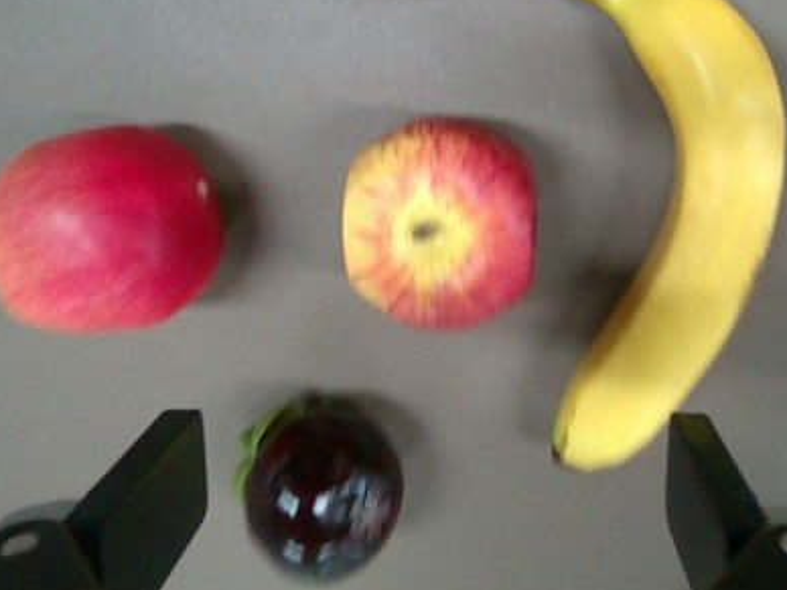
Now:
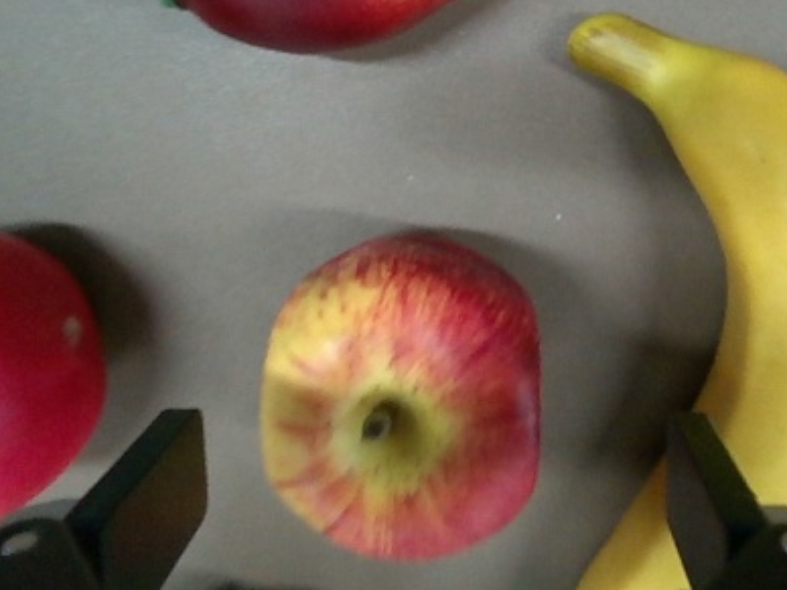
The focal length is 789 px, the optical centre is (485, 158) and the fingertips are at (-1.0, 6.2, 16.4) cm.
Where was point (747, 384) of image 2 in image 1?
[684, 212]
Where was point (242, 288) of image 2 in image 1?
[318, 166]
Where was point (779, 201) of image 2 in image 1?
[706, 81]
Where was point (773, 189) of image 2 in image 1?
[702, 72]
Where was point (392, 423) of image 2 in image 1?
[432, 230]
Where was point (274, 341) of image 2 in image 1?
[350, 179]
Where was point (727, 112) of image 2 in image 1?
[668, 18]
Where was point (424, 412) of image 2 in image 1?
[454, 221]
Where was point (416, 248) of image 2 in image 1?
[445, 121]
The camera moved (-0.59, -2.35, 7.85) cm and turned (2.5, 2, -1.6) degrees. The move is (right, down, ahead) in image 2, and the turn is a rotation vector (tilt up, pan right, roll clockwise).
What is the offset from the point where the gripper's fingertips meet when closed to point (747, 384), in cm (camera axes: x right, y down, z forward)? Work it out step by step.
Match in image 1: (684, 212)
Lens distortion: small
With the camera's turn undone = (684, 212) rotated by (-2.5, -2, 1.6) degrees = (654, 251)
Shift in y = 251 - 384 = -133 px
Pixels from centre = 251 - 158 = 93 px
Depth = (focal length × move down - pixels from centre × move ahead) / shift = (789 × (-2.35) - 93 × 7.85) / (-133) = (-1854.15 - 730.05) / (-133) = -2584.2 / (-133) = 19.4 cm
Right of the camera = (x - centre x) × depth / focal length = (747 - 485) × 19.4 / 789 = 6.4 cm
Down from the camera = (y - centre y) × depth / focal length = (384 - 158) × 19.4 / 789 = 5.6 cm
From the fingertips = (right, down, depth) - fingertips = (6.4, 5.6, 19.4) - (-1.0, 6.2, 16.4) = (7.4, -0.6, 3.0) cm
If I closed now, would that point be between the fingertips? no
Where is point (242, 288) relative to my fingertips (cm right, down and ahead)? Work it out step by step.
Match in image 1: (318, 166)
Lens distortion: small
With the camera's turn undone = (318, 166) rotated by (-2.5, -2, 1.6) degrees = (288, 196)
Shift in y = 196 - 288 = -92 px
Pixels from centre = 196 - 158 = 38 px
Depth = (focal length × move down - pixels from centre × move ahead) / shift = (789 × (-2.35) - 38 × 7.85) / (-92) = (-1854.15 - 298.3) / (-92) = -2152.45 / (-92) = 23.4 cm
Right of the camera = (x - centre x) × depth / focal length = (242 - 485) × 23.4 / 789 = -7.2 cm
Down from the camera = (y - centre y) × depth / focal length = (288 - 158) × 23.4 / 789 = 3.9 cm
From the fingertips = (right, down, depth) - fingertips = (-7.2, 3.9, 23.4) - (-1.0, 6.2, 16.4) = (-6.2, -2.3, 7.0) cm
If I closed now, would that point be between the fingertips? no
